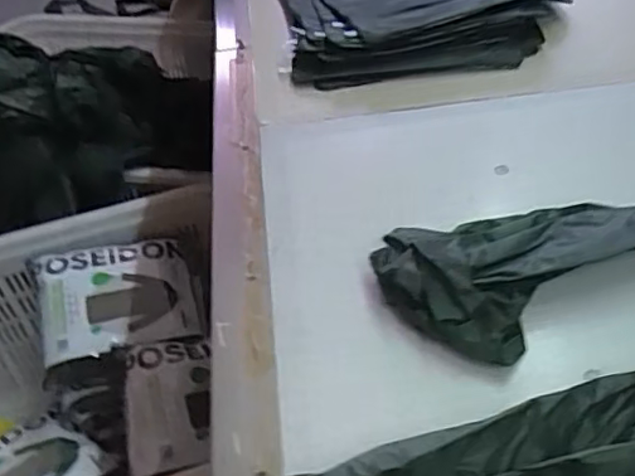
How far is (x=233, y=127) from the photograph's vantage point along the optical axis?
2.551 feet

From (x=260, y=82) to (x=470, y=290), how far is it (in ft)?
1.319

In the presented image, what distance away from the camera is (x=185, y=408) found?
43.12 inches

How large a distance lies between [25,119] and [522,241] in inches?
40.83

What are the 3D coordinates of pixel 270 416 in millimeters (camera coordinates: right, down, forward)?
(-35, 132, 533)

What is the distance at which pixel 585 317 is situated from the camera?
1.894 ft

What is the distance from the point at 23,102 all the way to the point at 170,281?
1.394ft

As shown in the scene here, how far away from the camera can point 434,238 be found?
0.587 meters

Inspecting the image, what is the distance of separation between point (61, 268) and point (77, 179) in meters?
0.195

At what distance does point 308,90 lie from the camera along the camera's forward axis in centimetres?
81.4

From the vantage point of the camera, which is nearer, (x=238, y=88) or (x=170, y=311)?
(x=238, y=88)

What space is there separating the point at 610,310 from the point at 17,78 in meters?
1.162

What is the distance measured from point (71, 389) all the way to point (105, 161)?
16.35 inches

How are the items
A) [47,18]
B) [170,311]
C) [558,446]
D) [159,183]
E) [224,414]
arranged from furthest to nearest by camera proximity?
1. [47,18]
2. [159,183]
3. [170,311]
4. [224,414]
5. [558,446]

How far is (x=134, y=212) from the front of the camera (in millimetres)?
1298

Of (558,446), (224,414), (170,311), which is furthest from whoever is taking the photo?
(170,311)

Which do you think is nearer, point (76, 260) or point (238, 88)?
point (238, 88)

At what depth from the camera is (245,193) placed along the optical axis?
0.695 metres

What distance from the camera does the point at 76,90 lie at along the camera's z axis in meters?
1.320

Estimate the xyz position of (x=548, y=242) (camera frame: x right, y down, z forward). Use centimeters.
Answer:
(19.1, 0.4, 58.3)

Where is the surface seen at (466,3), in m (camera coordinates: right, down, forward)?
(0.183, -0.288, 0.860)

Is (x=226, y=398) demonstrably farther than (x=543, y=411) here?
Yes

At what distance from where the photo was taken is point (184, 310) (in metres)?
1.240
